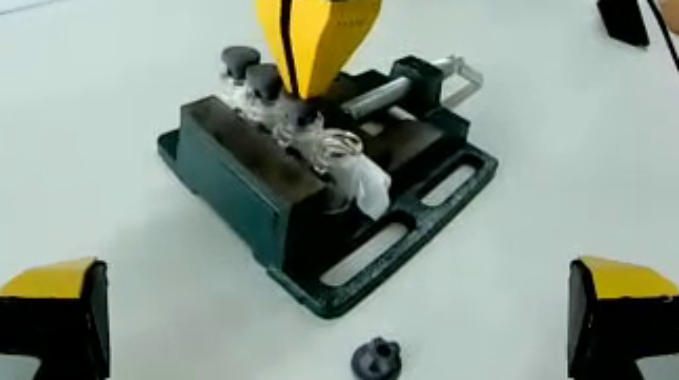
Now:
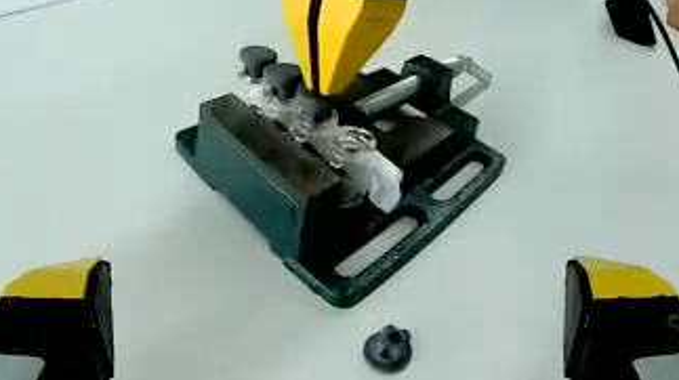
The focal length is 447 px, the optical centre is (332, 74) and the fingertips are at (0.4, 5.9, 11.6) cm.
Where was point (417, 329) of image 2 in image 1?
[408, 341]
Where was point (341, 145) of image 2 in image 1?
[326, 150]
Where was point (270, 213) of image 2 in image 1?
[252, 220]
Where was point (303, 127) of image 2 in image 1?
[287, 130]
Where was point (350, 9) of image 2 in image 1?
[318, 14]
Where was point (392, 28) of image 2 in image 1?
[366, 31]
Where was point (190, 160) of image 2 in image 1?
[171, 165]
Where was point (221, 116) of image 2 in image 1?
[203, 119]
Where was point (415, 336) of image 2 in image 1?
[405, 348]
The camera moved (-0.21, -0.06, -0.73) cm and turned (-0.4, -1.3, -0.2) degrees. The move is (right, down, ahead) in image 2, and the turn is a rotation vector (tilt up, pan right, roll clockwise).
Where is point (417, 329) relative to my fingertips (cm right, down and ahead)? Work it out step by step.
Match in image 1: (408, 341)
Lens distortion: too large to triangulate
Depth by eye: about 15.9 cm
Right of the camera: about 3.5 cm
Down from the camera: about 10.5 cm
From the fingertips = (right, down, depth) - fingertips = (3.5, 10.5, 15.9) - (0.4, 5.9, 11.6) = (3.1, 4.6, 4.3) cm
Would closing now pinch that exact spot? no
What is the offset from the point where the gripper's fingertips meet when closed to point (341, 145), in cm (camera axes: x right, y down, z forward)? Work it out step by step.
Match in image 1: (326, 150)
Lens distortion: small
Without the rotation = (326, 150) rotated by (0.4, 1.3, 0.2) degrees = (336, 147)
Shift in x = 336 - 341 = -5 px, too small to triangulate
Depth by eye: about 18.4 cm
Right of the camera = (x - centre x) * depth / focal length = (341 - 332) * 18.4 / 447 = 0.4 cm
Down from the camera = (y - centre y) * depth / focal length = (145 - 74) * 18.4 / 447 = 2.9 cm
From the fingertips = (right, down, depth) - fingertips = (0.4, 2.9, 18.4) - (0.4, 5.9, 11.6) = (0.0, -3.0, 6.8) cm
Would closing now pinch that exact spot? no
